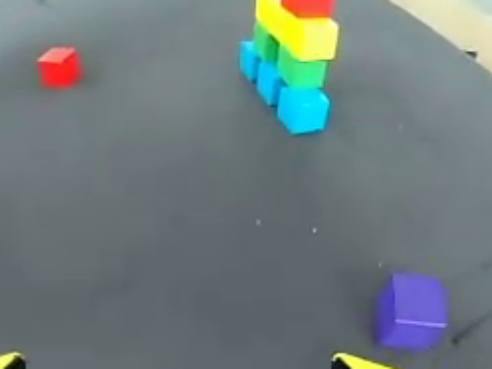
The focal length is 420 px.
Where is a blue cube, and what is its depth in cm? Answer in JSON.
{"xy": [302, 108], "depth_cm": 31.6}
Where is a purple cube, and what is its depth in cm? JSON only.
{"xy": [411, 308], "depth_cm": 18.6}
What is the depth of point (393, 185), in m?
0.287
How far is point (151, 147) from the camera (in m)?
0.324
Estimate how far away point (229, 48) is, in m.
0.436
